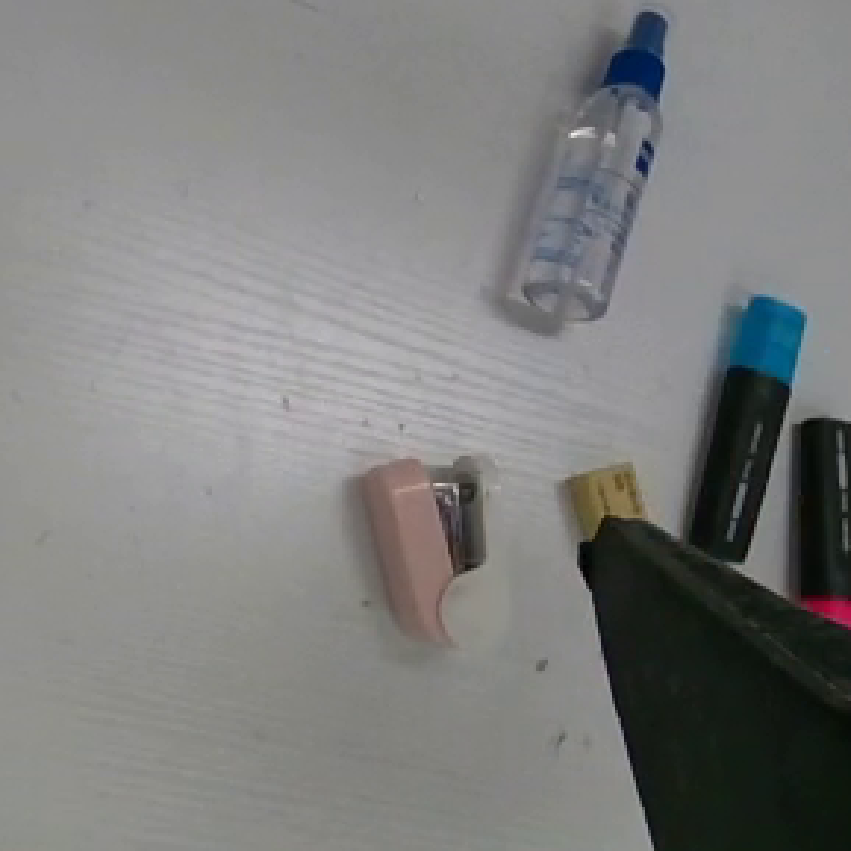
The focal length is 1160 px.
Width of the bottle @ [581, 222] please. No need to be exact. 3 cm
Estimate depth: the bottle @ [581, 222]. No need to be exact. 41 cm
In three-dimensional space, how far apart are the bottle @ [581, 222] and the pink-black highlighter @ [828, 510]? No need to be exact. 15 cm
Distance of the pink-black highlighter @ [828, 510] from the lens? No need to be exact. 45 cm
